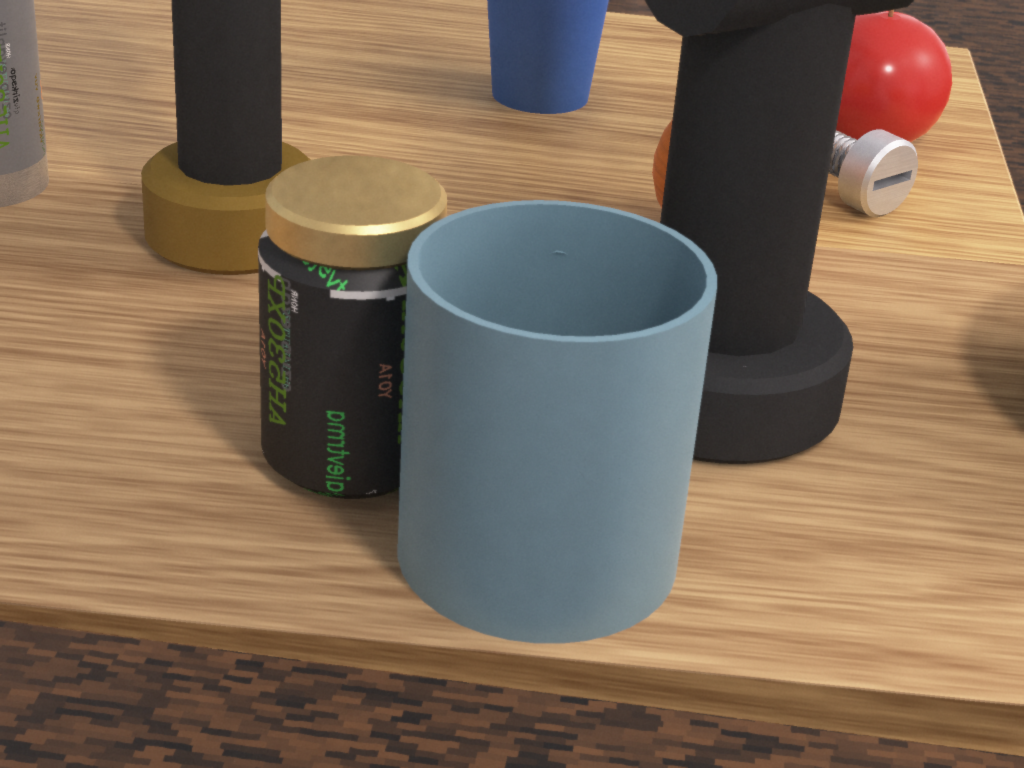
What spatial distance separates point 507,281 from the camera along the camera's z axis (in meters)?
0.531

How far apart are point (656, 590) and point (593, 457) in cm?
6.5

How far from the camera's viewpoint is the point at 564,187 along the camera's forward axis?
786mm

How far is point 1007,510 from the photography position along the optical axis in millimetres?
575

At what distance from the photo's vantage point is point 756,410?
57.4 cm

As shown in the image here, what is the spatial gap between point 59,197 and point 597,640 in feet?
1.199

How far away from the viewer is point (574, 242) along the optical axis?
1.725 feet

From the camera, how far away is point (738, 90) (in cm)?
53.7

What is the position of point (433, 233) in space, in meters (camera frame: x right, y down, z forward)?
(-0.023, -0.045, 0.498)

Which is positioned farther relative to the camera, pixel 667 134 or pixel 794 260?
pixel 667 134

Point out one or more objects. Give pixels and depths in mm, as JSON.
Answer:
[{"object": "mug", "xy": [548, 421], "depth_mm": 459}]

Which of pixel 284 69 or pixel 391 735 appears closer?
pixel 284 69

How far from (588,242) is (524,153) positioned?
0.301 metres

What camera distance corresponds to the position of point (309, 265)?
513 millimetres

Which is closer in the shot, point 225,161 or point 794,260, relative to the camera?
point 794,260

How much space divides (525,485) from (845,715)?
12.9cm

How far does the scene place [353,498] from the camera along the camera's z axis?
0.556 metres

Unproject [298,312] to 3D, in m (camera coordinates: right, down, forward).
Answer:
(-0.066, -0.022, 0.518)
